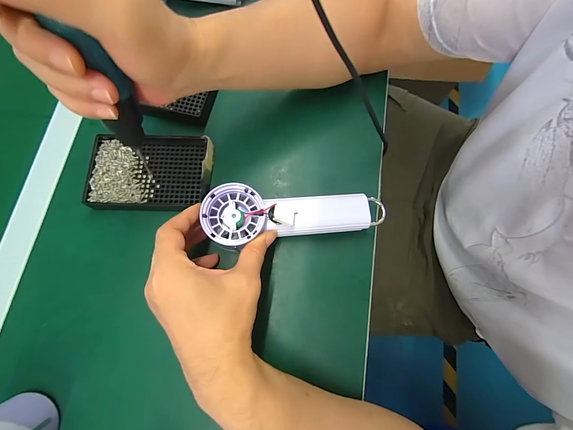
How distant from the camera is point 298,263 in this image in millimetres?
311

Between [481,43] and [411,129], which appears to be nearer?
[481,43]

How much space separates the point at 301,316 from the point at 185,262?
0.15m

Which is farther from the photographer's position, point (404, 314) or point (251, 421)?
point (404, 314)

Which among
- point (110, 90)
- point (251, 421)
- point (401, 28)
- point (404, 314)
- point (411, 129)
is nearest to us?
point (110, 90)

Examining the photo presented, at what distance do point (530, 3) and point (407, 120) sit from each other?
1.016 ft

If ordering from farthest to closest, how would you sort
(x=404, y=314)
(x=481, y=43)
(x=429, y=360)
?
(x=429, y=360) → (x=404, y=314) → (x=481, y=43)

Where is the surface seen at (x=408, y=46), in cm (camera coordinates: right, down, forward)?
(13.7, -18.9, 30.3)

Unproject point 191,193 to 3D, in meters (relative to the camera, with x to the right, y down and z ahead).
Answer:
(-0.111, -0.025, 0.317)

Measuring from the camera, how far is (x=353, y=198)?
11.66 inches

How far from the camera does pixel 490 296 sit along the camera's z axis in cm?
30.2

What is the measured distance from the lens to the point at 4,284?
0.30 meters

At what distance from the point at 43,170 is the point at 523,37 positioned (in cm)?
49.5

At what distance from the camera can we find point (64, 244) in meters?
0.31

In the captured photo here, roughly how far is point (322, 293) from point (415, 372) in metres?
0.94

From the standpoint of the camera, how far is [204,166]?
317 mm

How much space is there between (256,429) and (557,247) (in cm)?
30.0

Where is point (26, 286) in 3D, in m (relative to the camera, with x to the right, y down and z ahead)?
(-0.287, 0.078, 0.298)

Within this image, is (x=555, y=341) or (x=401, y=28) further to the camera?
(x=401, y=28)

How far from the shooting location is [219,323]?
0.20 meters

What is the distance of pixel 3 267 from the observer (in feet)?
0.98

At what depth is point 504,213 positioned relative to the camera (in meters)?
0.30

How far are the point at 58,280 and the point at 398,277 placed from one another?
46.5 cm
